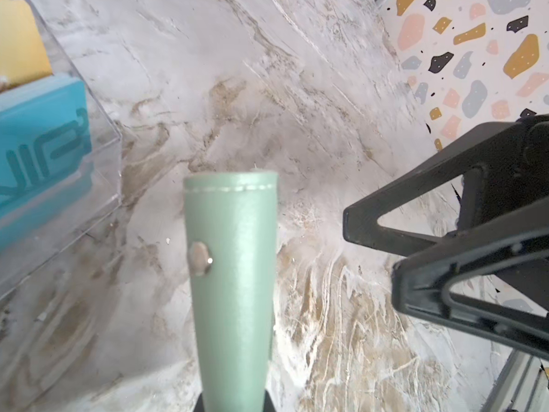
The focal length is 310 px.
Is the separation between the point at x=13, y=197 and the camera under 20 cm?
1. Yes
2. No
1
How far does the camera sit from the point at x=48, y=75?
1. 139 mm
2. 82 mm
1
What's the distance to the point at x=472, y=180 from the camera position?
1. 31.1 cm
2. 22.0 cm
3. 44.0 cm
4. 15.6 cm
4
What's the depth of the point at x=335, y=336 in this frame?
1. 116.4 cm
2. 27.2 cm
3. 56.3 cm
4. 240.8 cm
2
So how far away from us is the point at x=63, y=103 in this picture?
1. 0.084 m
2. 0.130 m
2
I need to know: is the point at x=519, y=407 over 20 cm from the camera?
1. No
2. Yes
2
